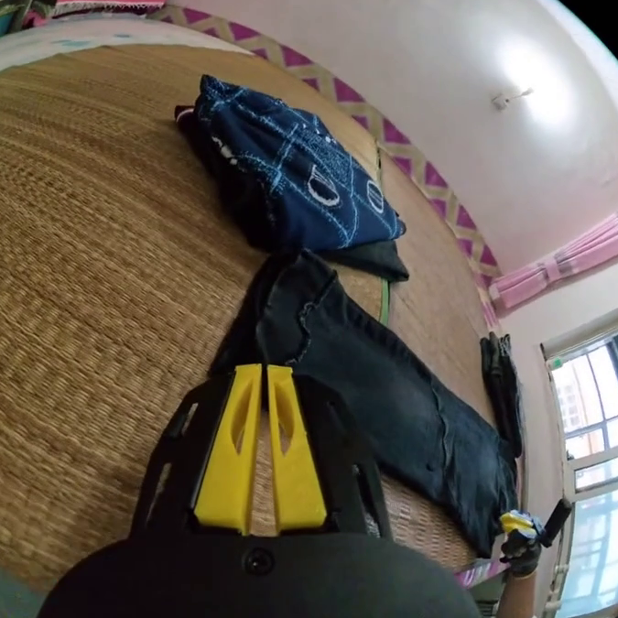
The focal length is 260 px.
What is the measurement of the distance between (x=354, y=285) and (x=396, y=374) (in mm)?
140

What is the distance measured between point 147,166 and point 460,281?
1264mm

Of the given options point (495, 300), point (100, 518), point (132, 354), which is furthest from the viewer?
point (495, 300)

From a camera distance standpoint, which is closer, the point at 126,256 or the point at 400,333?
the point at 126,256

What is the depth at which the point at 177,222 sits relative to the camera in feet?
0.76

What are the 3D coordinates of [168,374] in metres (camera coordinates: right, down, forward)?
(-0.100, 0.043, 0.160)

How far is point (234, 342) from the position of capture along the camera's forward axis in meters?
0.20

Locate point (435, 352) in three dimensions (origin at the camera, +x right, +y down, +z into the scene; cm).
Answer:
(27.6, 8.4, 52.6)

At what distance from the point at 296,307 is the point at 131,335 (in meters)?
0.15

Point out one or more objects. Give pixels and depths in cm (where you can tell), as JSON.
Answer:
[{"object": "woven mat", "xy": [26, 283]}, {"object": "folded blue patterned cloth", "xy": [300, 173], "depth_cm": 30.4}, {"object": "black jeans", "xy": [392, 393], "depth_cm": 32.2}]

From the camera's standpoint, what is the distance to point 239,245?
270 mm

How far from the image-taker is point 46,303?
121 mm

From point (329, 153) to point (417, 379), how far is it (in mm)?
392

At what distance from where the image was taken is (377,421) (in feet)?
0.92

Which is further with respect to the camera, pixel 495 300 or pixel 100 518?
pixel 495 300

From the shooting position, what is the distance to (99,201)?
0.18 metres

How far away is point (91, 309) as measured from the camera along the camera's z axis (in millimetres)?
143

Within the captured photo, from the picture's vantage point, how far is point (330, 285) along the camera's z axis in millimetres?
285
